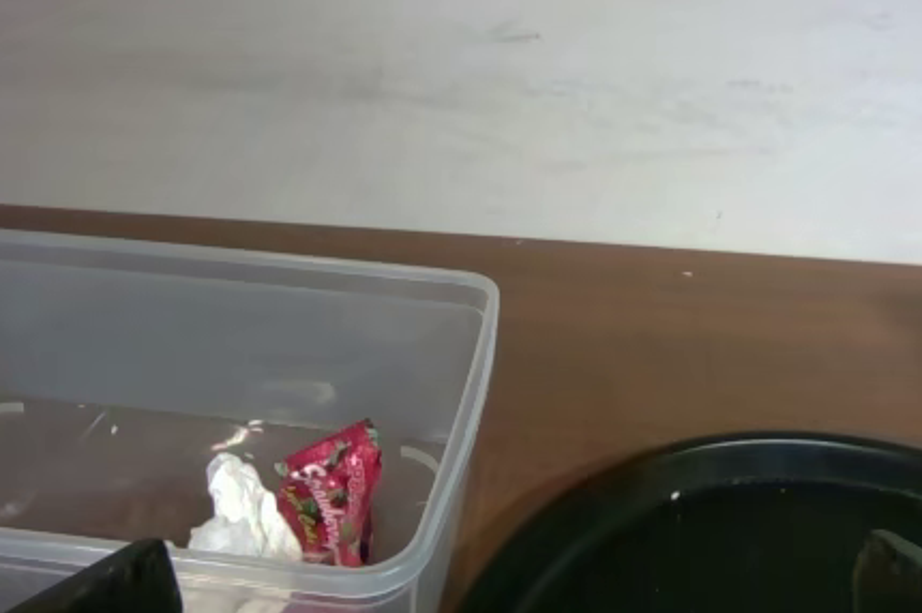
The white tissue sits on which side of the fingers, left or right?
a) right b) left
b

How far from the tips of my gripper is the red shiny wrapper?
a) 68 millimeters b) 129 millimeters c) 244 millimeters d) 36 millimeters
c

gripper pushed 300 millimeters where it points... still short of the white tissue?
a) No b) Yes
a

